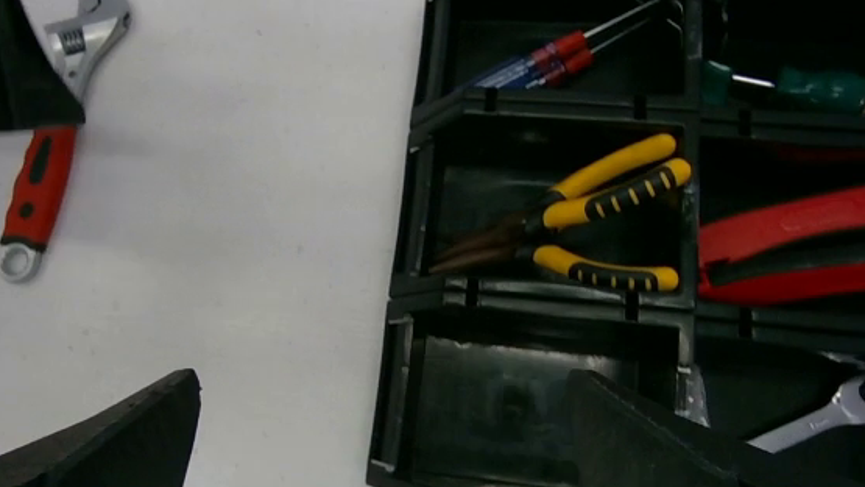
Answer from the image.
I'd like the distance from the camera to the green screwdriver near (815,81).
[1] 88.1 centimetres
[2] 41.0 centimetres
2
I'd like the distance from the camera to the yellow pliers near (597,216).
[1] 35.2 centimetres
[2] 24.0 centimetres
1
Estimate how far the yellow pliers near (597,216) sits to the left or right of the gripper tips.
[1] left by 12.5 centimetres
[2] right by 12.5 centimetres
2
